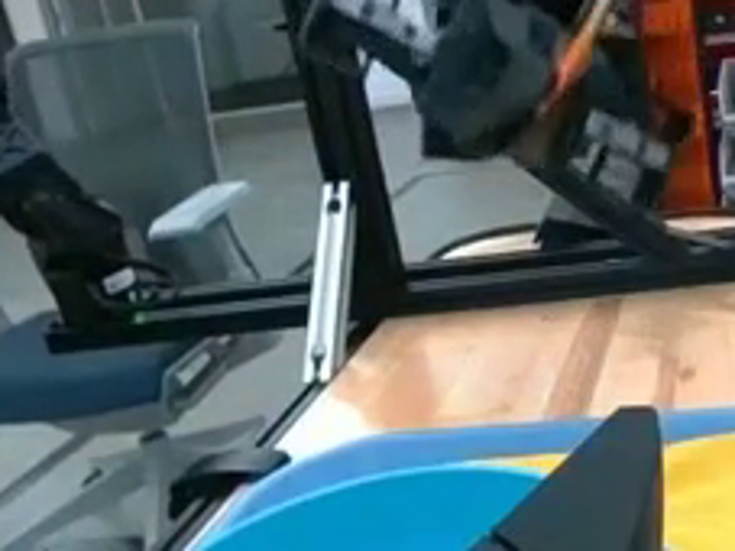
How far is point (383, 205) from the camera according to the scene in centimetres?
78.8

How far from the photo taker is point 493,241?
2.938 ft

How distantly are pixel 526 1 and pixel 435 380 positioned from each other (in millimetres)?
267

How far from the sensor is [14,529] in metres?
2.509

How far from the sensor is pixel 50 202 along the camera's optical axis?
0.858 metres

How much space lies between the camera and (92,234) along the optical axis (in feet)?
2.862

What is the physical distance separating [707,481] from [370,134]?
0.415 metres

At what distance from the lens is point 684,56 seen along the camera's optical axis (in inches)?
95.47

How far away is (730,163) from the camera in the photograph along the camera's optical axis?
7.469ft

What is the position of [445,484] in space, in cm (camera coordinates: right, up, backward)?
(2.9, -7.4, -37.6)

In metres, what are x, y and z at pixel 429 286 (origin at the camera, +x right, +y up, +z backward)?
(0.049, -0.008, -0.798)

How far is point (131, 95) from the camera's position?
92.59 inches

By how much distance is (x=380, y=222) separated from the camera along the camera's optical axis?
2.589 ft

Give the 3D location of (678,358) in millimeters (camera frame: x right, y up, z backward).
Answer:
(185, -50, -606)
